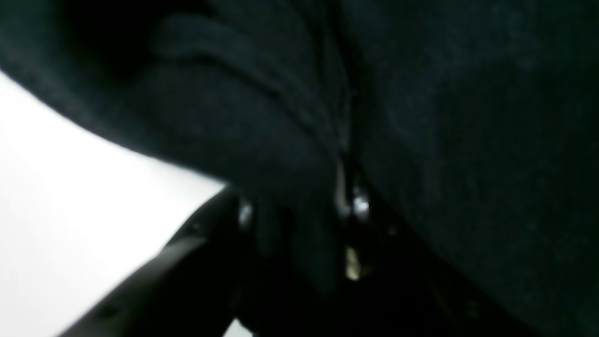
Operator: How far away does the point at [53, 152] sit from the point where this was shot?
A: 66mm
B: 138mm
Robot: B: 138mm
Operator: Compute the depth of the point at [0, 271] in camera coordinates.
A: 113mm
B: 80mm
C: 159mm
Robot: C: 159mm
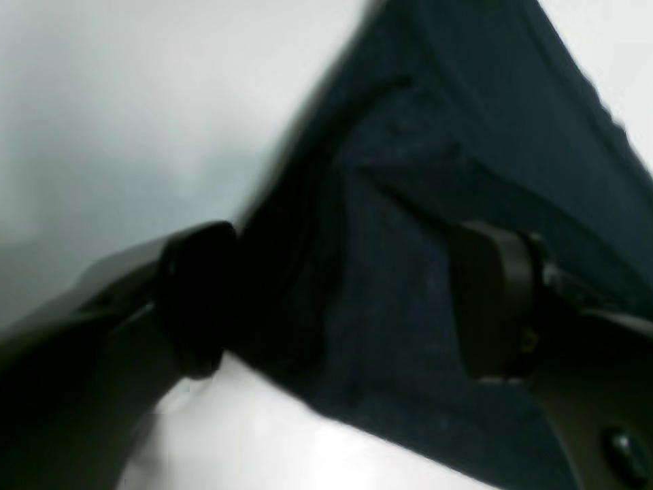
Operator: How far away does the point at [58, 93] sit from the point where this was shot?
A: 214mm
B: 104mm
Robot: B: 104mm
Operator: Compute the depth of the point at [230, 37] in camera coordinates.
A: 272mm
B: 61mm
C: 129mm
Robot: C: 129mm
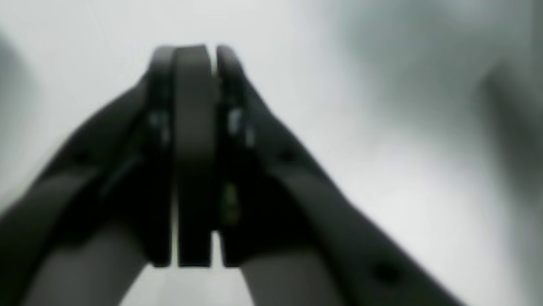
Operator: How far away does the point at [542, 222] sit from the point where this was shot?
A: 957mm
B: 451mm
C: 2034mm
D: 212mm
Robot: D: 212mm
Operator: Compute the depth of the point at [8, 228] in camera coordinates.
A: 32mm
B: 15mm
C: 68mm
Robot: C: 68mm
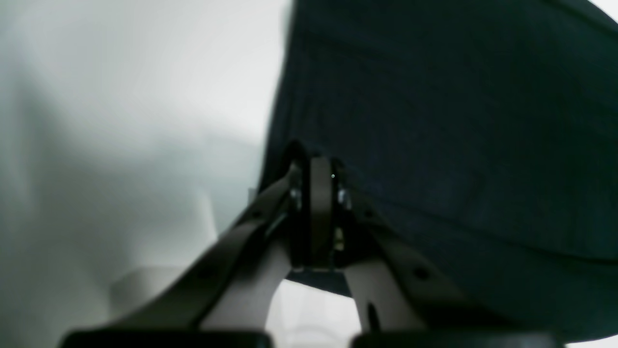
Operator: How far away does the point at [81, 36] sit from the point where this was shot?
A: 264mm
B: 134mm
C: 369mm
D: 188mm
Robot: D: 188mm
Operator: Compute the depth of the point at [475, 280] in camera coordinates.
A: 178mm
B: 120mm
C: 81mm
D: 263mm
Robot: A: 178mm
